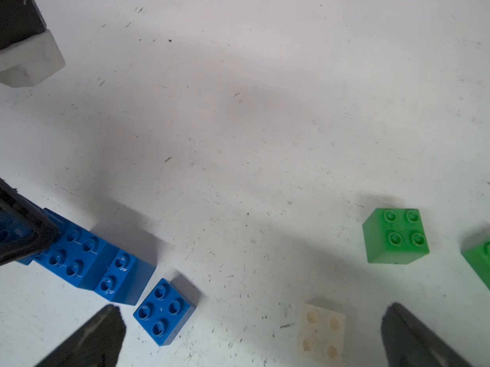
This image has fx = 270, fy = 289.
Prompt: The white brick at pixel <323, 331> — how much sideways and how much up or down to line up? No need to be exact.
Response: 48 millimetres to the right and 91 millimetres down

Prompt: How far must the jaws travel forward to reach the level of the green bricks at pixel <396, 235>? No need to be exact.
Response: ~91 millimetres

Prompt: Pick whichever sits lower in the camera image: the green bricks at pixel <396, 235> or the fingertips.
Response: the fingertips

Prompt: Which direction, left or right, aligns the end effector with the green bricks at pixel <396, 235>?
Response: right

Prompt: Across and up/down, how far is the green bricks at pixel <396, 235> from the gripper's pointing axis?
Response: 104 millimetres to the right and 41 millimetres down

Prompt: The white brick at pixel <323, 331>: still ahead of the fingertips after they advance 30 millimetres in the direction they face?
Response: yes

